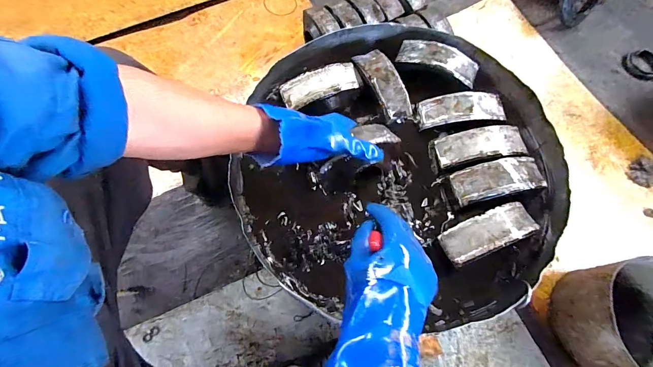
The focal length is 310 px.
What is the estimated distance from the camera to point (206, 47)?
3.683 feet

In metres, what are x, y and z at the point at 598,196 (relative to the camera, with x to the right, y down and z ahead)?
(0.832, 0.040, 0.961)

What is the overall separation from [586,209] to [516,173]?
64.1cm

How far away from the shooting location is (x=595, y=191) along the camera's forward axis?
3.172 ft

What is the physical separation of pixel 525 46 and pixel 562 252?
73.4cm

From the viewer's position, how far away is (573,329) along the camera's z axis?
0.750 meters

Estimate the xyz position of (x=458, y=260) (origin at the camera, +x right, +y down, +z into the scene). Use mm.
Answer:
(205, 120, 489)

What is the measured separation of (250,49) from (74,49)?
0.943 metres

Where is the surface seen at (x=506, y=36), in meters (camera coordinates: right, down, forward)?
(0.655, -0.537, 1.143)

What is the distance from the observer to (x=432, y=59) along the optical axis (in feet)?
1.991

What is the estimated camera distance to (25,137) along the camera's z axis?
9.42 inches

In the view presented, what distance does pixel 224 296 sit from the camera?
2.638 feet

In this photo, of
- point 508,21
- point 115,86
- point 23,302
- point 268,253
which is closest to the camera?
point 23,302

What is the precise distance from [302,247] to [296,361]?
0.315 m

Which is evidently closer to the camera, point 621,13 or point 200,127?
point 200,127

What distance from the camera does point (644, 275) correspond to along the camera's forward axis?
79.3cm

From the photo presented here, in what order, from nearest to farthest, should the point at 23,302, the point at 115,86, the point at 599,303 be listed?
the point at 23,302, the point at 115,86, the point at 599,303

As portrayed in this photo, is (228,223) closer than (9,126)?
No

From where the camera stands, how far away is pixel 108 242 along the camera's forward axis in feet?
1.493

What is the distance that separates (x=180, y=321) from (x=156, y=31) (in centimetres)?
98.3

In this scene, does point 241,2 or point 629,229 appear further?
point 241,2

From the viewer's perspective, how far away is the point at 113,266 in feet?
1.498

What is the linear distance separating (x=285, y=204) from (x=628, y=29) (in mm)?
1462
